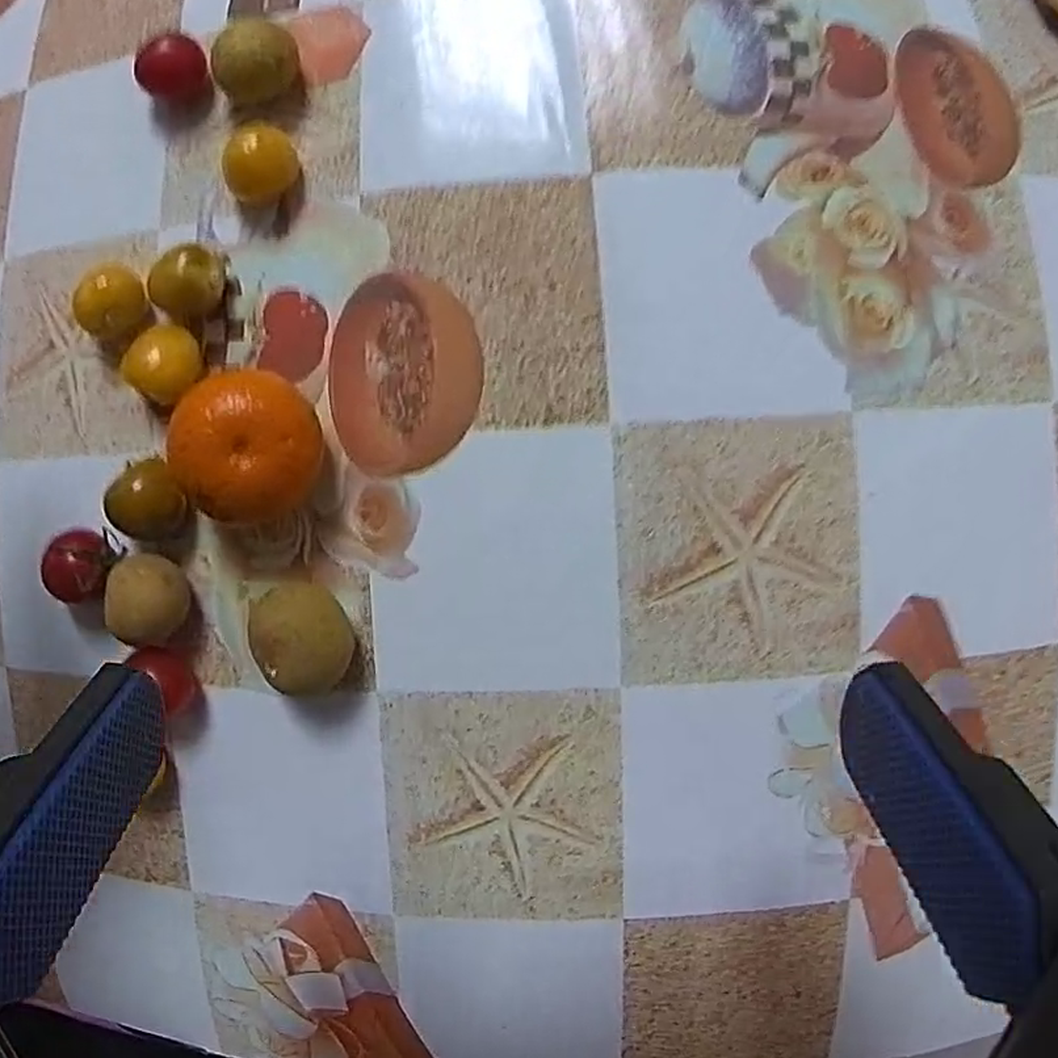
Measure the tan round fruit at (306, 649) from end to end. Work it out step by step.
Actual size ≈ 2.8 cm
Edges: (273, 589), (329, 689)
Apparent size = √((329 − 273)² + (689 − 589)²) = 115 px
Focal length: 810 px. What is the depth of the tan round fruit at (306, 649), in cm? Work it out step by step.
Depth = focal length × actual size / apparent size = 810 × 2.8 / 115 = 19.7 cm
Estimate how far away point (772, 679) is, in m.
0.193
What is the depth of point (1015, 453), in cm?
18.8
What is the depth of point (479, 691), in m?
0.202
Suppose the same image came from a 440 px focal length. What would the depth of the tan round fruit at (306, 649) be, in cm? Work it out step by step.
Depth = focal length × actual size / apparent size = 440 × 2.8 / 115 = 10.7 cm
